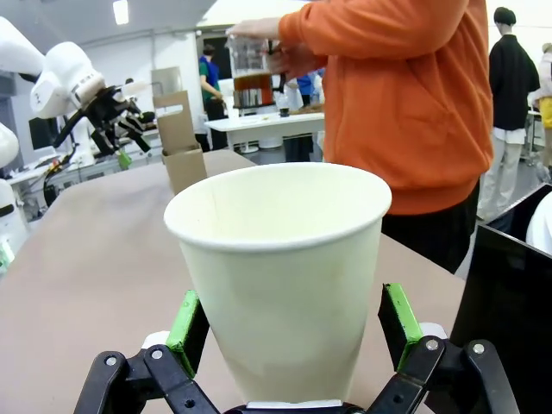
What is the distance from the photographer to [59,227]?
57.3 cm

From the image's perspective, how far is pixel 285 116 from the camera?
6.618 feet

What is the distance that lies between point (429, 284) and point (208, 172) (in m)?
0.639

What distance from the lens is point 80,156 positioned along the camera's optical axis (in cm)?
195.5

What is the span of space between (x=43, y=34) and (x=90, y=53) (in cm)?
170.2

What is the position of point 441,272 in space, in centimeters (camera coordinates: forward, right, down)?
(30.8, 18.1, 6.5)

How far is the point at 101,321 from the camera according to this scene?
29.3cm

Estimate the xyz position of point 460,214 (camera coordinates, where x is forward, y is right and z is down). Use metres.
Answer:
(0.503, 0.334, 0.002)

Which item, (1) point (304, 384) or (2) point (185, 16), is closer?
(1) point (304, 384)

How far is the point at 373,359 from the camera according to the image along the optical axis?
223 millimetres

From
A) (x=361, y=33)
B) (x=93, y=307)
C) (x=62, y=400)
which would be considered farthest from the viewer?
(x=361, y=33)

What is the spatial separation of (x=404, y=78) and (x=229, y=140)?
1.528 m

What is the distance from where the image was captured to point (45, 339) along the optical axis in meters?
0.261

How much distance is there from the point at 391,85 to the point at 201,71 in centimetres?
425.4

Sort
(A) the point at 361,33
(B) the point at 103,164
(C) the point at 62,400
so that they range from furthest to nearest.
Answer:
(B) the point at 103,164 > (A) the point at 361,33 > (C) the point at 62,400

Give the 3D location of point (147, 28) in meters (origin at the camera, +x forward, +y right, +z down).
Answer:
(4.799, -2.391, -3.457)

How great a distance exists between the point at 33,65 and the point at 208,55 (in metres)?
3.981

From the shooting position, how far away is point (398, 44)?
36.5 centimetres

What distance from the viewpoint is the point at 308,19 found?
0.430 meters

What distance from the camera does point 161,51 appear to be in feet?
17.668

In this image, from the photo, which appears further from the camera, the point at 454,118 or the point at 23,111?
the point at 23,111

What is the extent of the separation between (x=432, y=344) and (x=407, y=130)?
1.374ft
